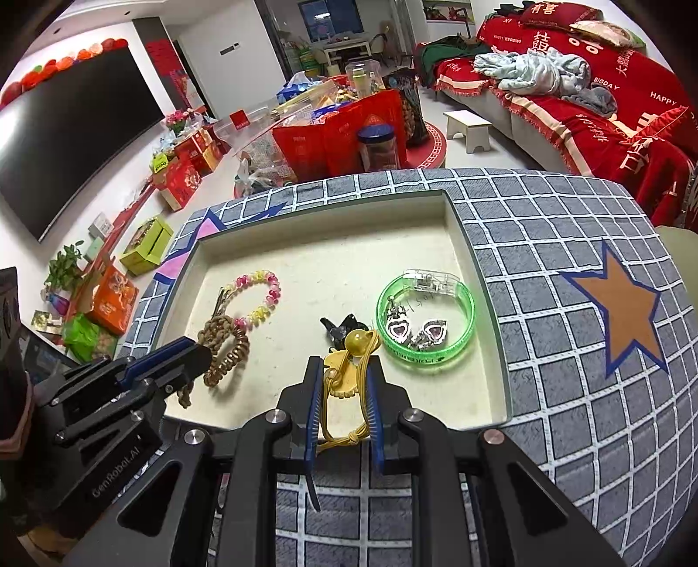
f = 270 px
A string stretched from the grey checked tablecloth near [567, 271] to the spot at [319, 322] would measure 236 mm.
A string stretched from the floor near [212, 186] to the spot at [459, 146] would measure 1821 mm.
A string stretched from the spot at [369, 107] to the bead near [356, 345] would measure 661 mm.
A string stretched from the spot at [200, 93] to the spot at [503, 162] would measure 4572 mm.
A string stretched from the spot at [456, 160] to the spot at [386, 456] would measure 1547 mm.
